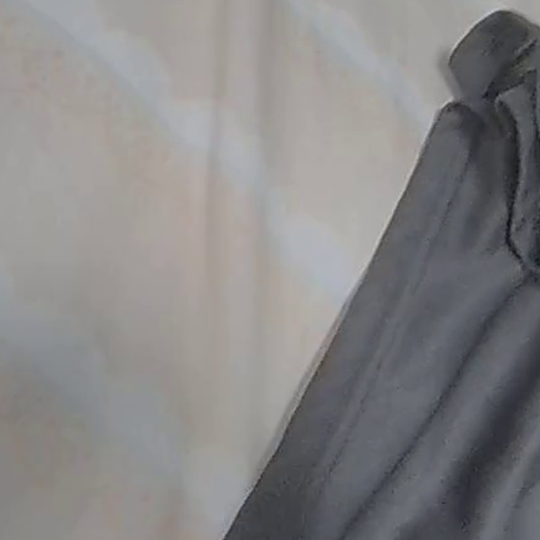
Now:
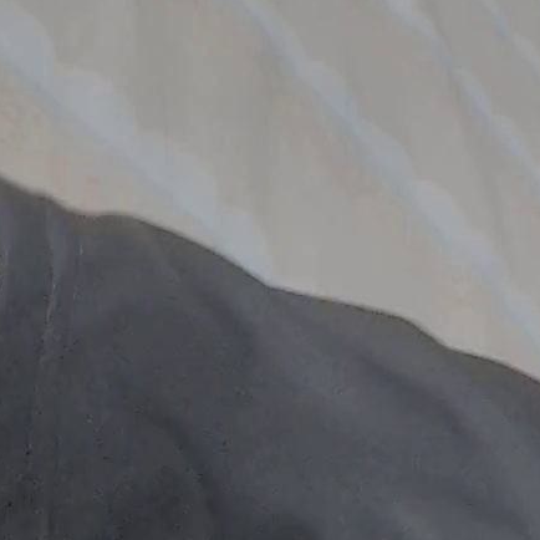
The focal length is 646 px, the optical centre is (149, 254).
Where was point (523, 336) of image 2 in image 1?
out of view
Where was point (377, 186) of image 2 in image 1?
out of view
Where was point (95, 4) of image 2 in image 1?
out of view
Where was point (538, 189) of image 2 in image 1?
out of view
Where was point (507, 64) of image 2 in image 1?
out of view
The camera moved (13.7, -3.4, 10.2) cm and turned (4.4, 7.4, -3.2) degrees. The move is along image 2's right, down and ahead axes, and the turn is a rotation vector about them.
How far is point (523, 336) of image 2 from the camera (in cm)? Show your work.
Same point in image 1: out of view, so can't triangulate
Estimated depth ≈ 21.7 cm
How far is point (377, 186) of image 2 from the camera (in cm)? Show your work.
Same point in image 1: out of view, so can't triangulate
Estimated depth ≈ 20.6 cm
